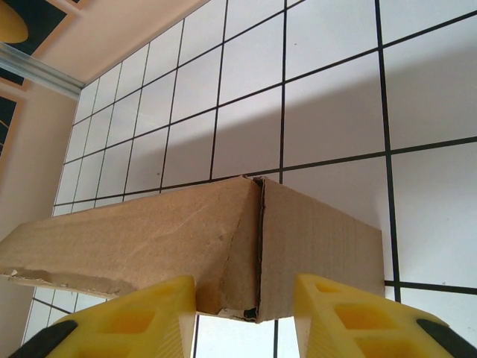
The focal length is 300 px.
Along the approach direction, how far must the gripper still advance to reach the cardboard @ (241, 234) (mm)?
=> about 13 millimetres
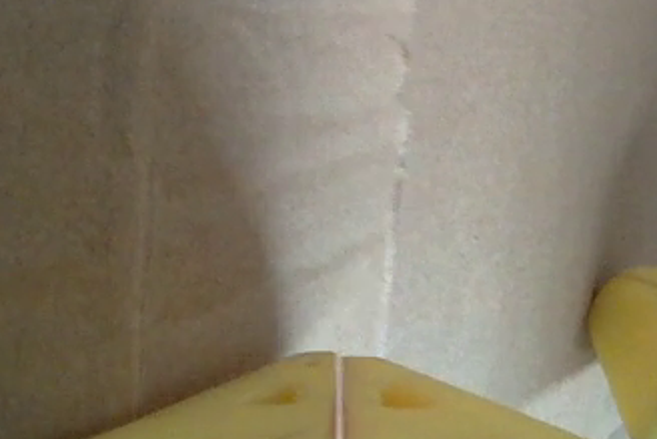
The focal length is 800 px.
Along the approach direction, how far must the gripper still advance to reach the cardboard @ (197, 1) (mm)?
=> about 17 millimetres
